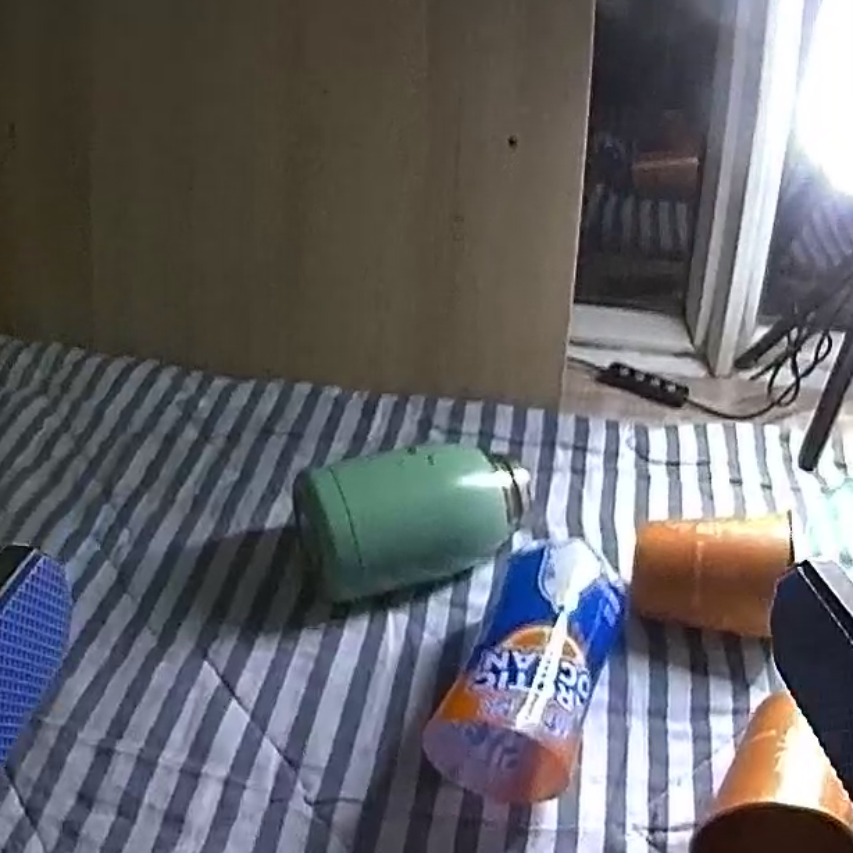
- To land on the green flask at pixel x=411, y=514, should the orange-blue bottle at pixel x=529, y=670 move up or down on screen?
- Up
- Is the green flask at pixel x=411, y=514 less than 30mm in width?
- No
